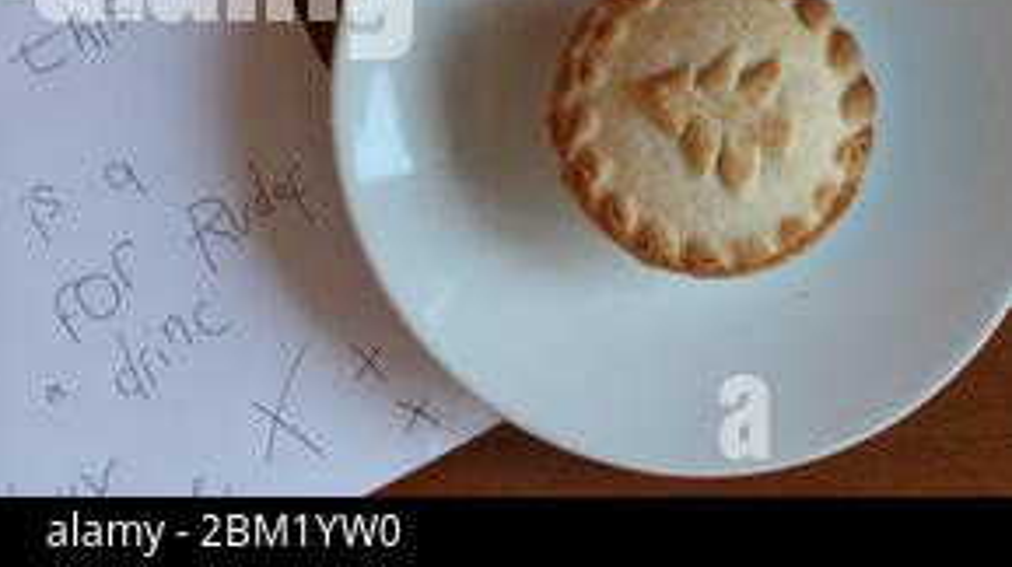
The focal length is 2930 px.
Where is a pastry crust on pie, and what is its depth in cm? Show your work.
Location: (712, 113)
Endpoints: (593, 5), (831, 225)
Apparent span = √((831 - 593)² + (225 - 5)²) = 324 px
True span ≈ 7.1 cm
Depth = focal length × true span / apparent span = 2930 × 7.1 / 324 = 64.2 cm
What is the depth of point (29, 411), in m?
0.662
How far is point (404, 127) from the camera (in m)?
0.655
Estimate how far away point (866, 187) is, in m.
0.661
